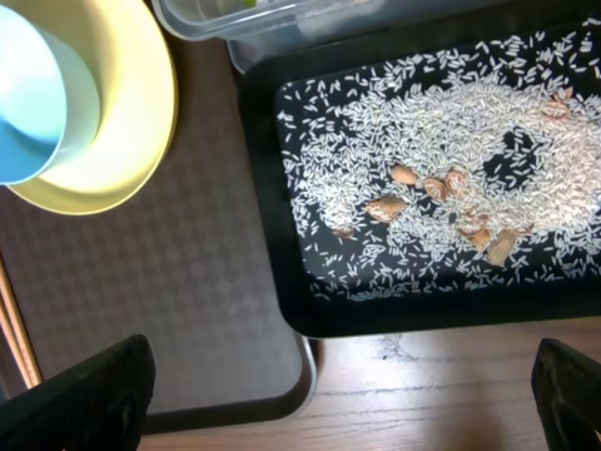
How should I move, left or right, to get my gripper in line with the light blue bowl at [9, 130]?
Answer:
Left
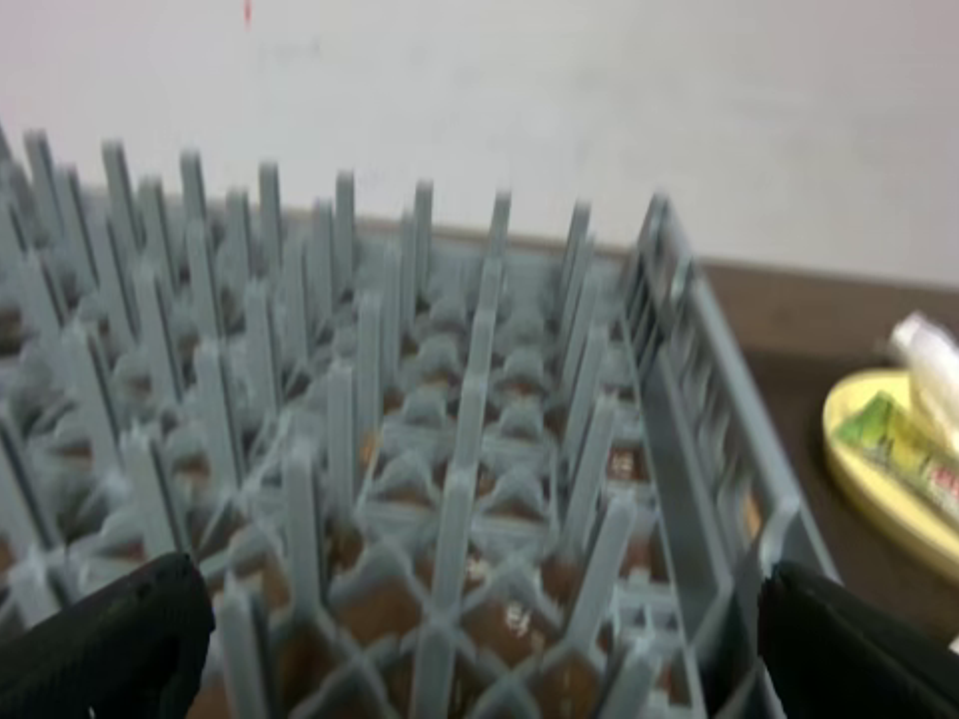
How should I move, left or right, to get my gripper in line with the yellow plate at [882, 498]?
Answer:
Right
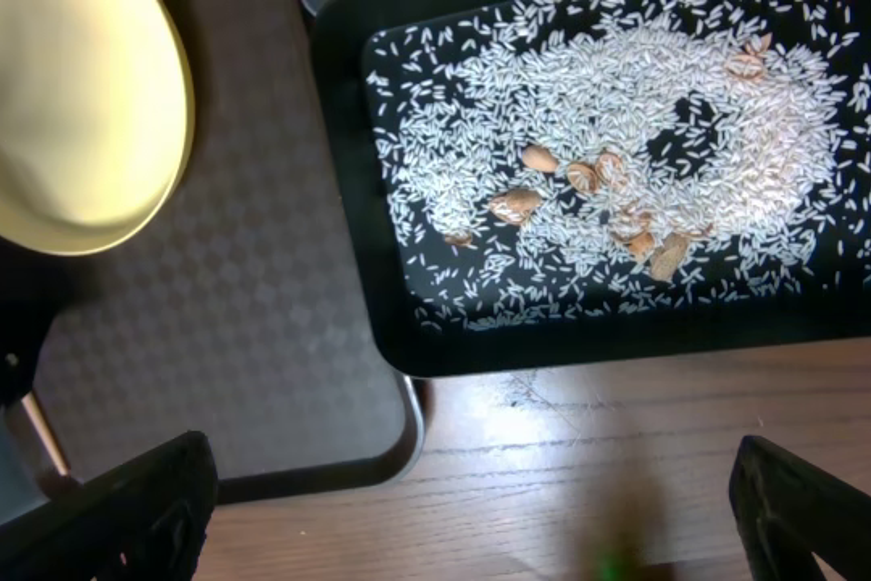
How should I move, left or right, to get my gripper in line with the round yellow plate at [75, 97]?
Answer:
Left
